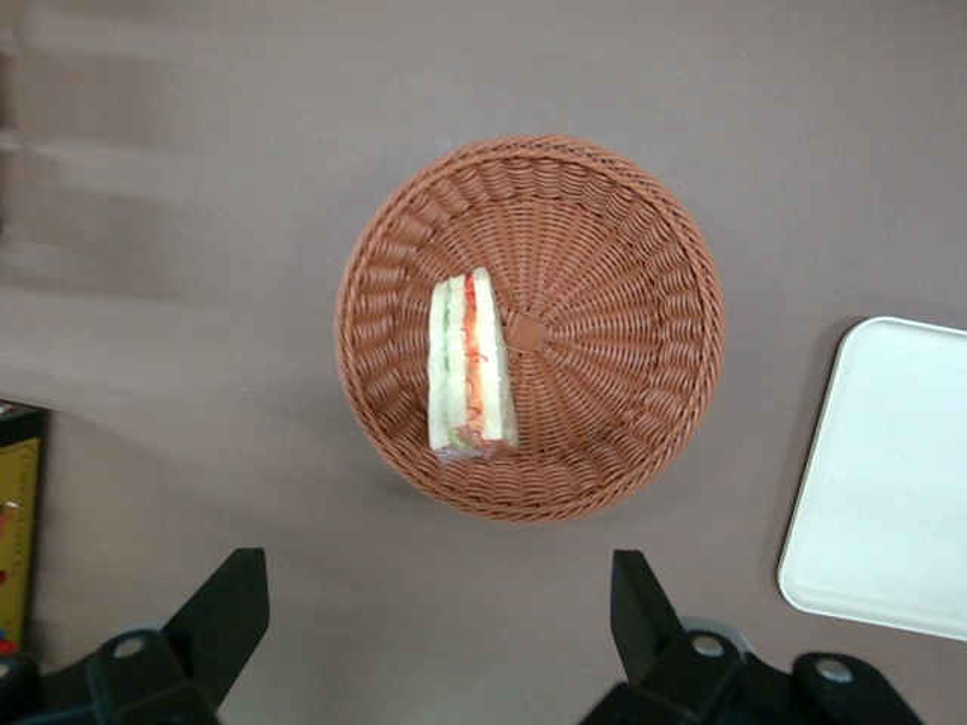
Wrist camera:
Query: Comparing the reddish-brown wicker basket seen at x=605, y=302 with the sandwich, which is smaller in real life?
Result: the sandwich
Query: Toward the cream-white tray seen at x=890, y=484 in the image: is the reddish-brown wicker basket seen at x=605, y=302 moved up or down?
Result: down
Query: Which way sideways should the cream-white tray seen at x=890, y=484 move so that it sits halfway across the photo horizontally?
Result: left
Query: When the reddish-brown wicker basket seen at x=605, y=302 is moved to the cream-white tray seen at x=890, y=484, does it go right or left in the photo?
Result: right
